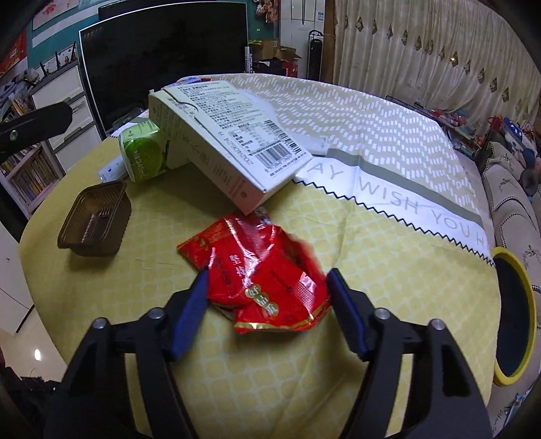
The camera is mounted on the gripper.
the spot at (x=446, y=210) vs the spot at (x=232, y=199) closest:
the spot at (x=232, y=199)
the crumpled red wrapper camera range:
4.3 inches
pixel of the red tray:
can't see any red tray
